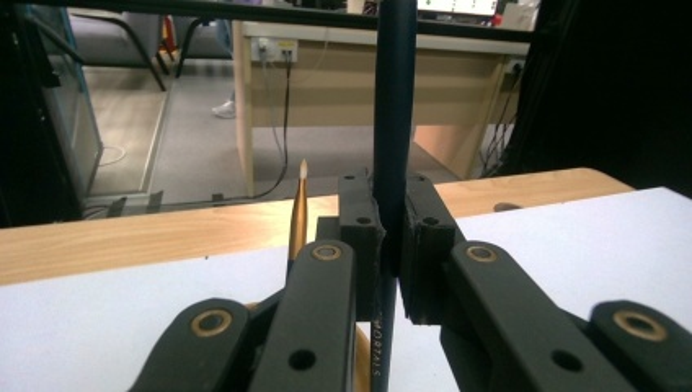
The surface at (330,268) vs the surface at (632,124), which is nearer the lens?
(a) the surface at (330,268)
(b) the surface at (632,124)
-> a
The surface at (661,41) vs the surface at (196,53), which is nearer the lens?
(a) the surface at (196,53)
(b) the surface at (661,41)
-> b
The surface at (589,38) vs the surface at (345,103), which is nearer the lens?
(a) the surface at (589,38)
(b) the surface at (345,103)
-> a
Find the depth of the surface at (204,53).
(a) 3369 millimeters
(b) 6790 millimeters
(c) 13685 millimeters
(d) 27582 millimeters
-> a
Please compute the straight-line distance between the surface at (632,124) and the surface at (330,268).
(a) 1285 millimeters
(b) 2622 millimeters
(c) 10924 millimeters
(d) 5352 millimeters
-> a
